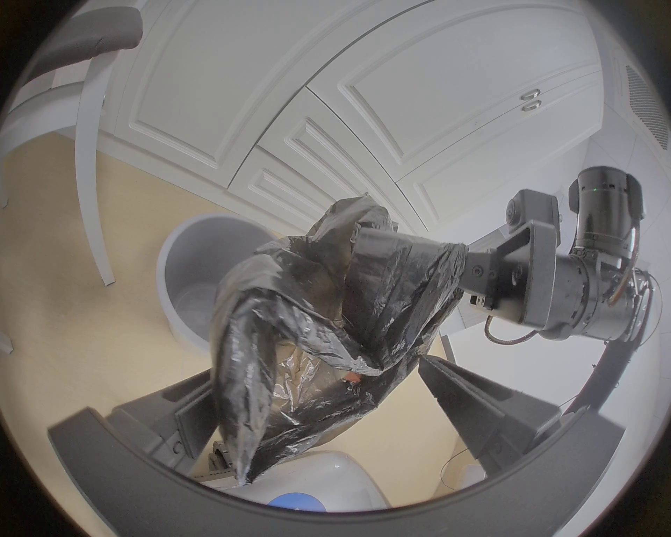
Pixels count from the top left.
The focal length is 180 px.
In the depth comparison of the surface at x=288, y=163 and the surface at x=394, y=284, the closer one is the surface at x=394, y=284.
Compared with the surface at x=339, y=148, the surface at x=311, y=207 is farther from the lens by 17.2 centimeters.
The picture puts the surface at x=316, y=161 at a depth of 45.5 centimeters.
The depth of the surface at x=196, y=161 is 37.3 centimeters.
The surface at x=263, y=111 has a depth from the camera of 31.9 centimeters.
The segment joining the surface at x=316, y=161 and the surface at x=394, y=284 has a length of 47.4 centimeters.
